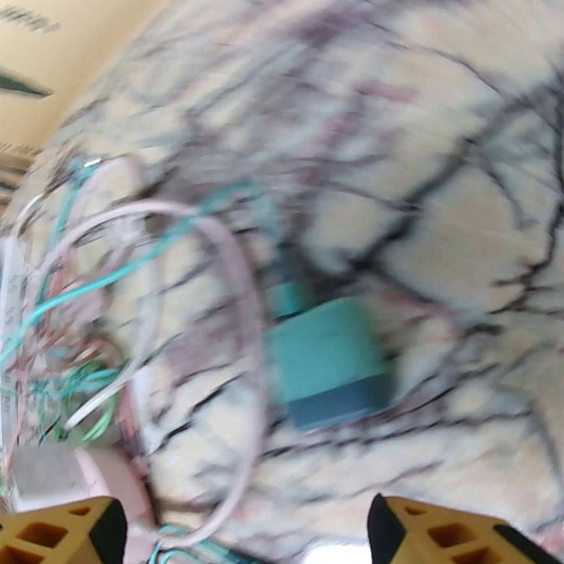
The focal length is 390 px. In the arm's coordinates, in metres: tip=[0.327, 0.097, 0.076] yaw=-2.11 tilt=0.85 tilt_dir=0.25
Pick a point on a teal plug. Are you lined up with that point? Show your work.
Teal plug: at (331, 367)
Going straight down, the gripper lands at: (375, 424)
Offset right in the picture ≈ -0.009 m
Offset up in the picture ≈ 0.026 m
Picture right, in the arm's axes = (cos(yaw), sin(yaw)) = (cos(-2.11), sin(-2.11)) = (-0.513, -0.858)
Picture up, in the arm's axes = (-sin(yaw), cos(yaw)) = (0.858, -0.513)
Move = offset right * picture right + offset up * picture up = -0.009 * (-0.513, -0.858) + 0.026 * (0.858, -0.513) = (0.027, -0.006) m
New position = tip + move = (0.327, 0.097) + (0.027, -0.006) = (0.354, 0.091) m
Length of the move = sqrt(0.027^2 + (-0.006)^2) = 0.028 m
Lined up (within 0.02 m)? 0.028 >= 0.02, so no
